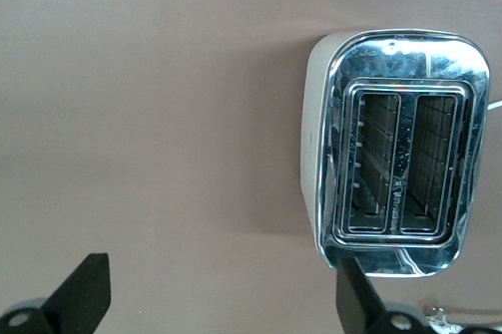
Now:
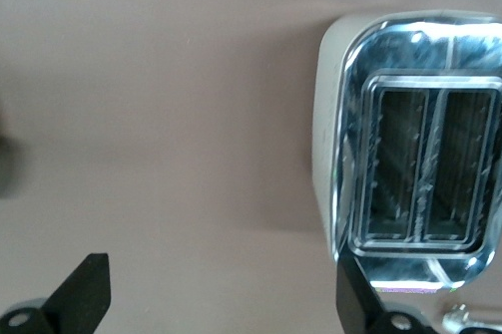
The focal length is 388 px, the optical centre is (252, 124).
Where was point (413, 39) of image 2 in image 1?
[387, 50]
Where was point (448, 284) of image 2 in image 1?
[422, 274]
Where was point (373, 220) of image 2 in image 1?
[355, 215]
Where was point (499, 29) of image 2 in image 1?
[460, 45]
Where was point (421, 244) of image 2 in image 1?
[397, 236]
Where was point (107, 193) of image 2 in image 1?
[106, 196]
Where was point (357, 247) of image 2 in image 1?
[340, 238]
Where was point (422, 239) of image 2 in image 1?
[398, 231]
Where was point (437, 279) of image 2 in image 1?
[412, 269]
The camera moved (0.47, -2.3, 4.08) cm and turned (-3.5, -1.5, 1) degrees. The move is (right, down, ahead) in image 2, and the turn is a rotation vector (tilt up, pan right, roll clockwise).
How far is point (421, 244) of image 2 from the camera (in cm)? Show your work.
Match in image 1: (397, 236)
Lens distortion: small
With the camera's turn undone = (397, 236) rotated by (3.5, 1.5, -1) degrees = (408, 209)
Parallax in y = 209 - 244 = -35 px
Pixels from centre = 209 - 124 = 85 px
Depth = (focal length × move down - pixels from centre × move ahead) / parallax = (388 × (-2.3) - 85 × 4.08) / (-35) = (-892.4 - 346.8) / (-35) = -1239.2 / (-35) = 35.4 cm
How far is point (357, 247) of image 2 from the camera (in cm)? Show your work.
Match in image 1: (340, 238)
Lens distortion: small
With the camera's turn undone = (340, 238) rotated by (3.5, 1.5, -1) degrees = (351, 212)
Parallax in y = 212 - 247 = -35 px
Pixels from centre = 212 - 124 = 88 px
Depth = (focal length × move down - pixels from centre × move ahead) / parallax = (388 × (-2.3) - 88 × 4.08) / (-35) = (-892.4 - 359.04) / (-35) = -1251.44 / (-35) = 35.8 cm
